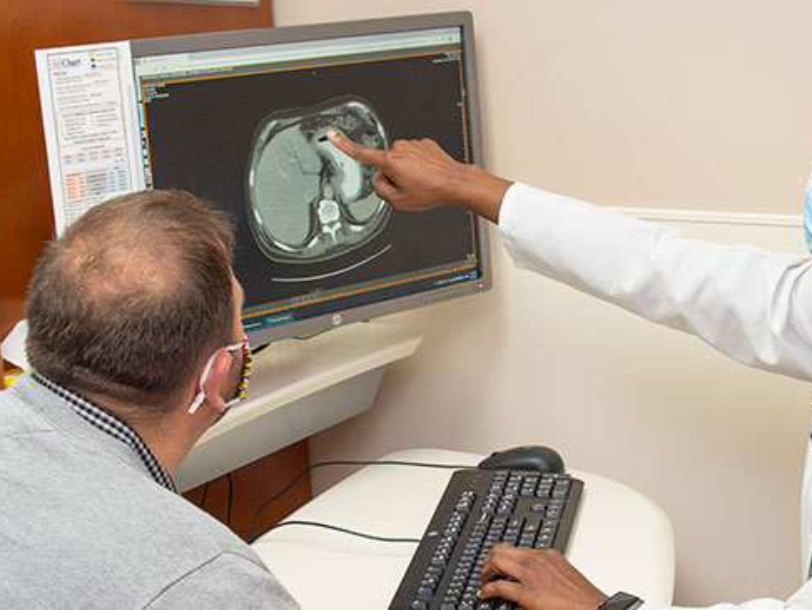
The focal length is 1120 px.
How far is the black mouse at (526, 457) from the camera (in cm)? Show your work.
Edge pixels: (477, 465), (565, 469)
True size ≈ 12.7 cm
Size in the image = √((565 − 477)² + (469 − 465)²) = 88 px
Distance = focal length × true size ÷ size in the image = 1120 × 12.7 ÷ 88 = 161.6 cm
